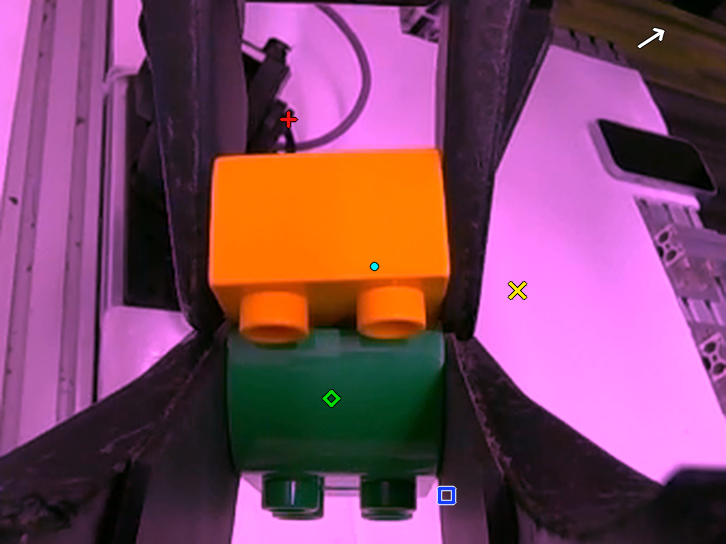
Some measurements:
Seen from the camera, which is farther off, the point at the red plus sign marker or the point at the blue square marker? the point at the red plus sign marker
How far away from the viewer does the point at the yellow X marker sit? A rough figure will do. 68 cm
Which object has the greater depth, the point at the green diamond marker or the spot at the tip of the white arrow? the spot at the tip of the white arrow
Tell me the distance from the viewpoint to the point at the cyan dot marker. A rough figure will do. 11 cm
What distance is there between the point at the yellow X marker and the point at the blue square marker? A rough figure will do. 56 cm
